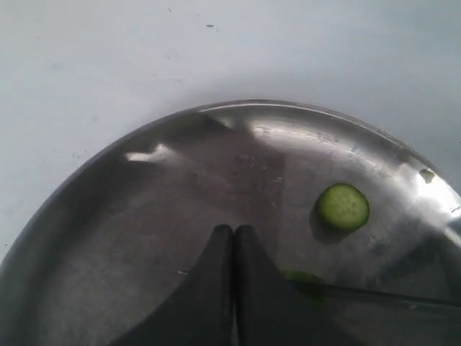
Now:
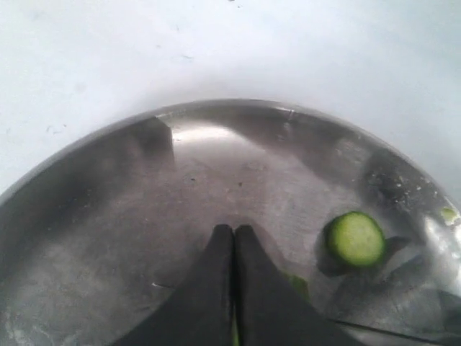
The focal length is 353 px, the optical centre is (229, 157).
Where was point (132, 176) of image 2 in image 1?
[143, 183]
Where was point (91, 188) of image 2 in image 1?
[112, 197]
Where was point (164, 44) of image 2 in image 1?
[159, 71]
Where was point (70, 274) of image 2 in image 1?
[102, 267]
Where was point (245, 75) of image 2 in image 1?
[230, 85]
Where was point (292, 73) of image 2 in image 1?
[271, 77]
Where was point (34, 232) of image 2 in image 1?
[71, 237]
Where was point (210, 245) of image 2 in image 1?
on the gripper
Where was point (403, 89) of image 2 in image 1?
[377, 74]
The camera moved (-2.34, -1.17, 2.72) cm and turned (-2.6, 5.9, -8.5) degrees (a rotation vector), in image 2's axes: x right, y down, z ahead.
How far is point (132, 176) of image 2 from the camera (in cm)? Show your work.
Same point in image 1: (143, 183)
Lens distortion: small
Without the rotation = (143, 183) rotated by (2.6, -5.9, 8.5) degrees = (102, 151)
Disparity in x = 102 - 132 = -30 px
Pixels from centre = 102 - 229 = -127 px
Depth = (focal length * move right - pixels from centre * move ahead) / disparity = (353 * (-2.34) - (-127) * 2.72) / (-30) = (-826.02 - (-345.44)) / (-30) = -480.58 / (-30) = 16.0 cm
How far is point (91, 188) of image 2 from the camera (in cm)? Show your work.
Same point in image 1: (112, 197)
Lens distortion: small
Without the rotation = (112, 197) rotated by (2.6, -5.9, 8.5) degrees = (67, 161)
Disparity in y = 161 - 188 = -27 px
Pixels from centre = 161 - 157 = 4 px
Depth = (focal length * move down - pixels from centre * move ahead) / disparity = (353 * (-1.17) - 4 * 2.72) / (-27) = (-413.01 - 10.88) / (-27) = -423.89 / (-27) = 15.7 cm
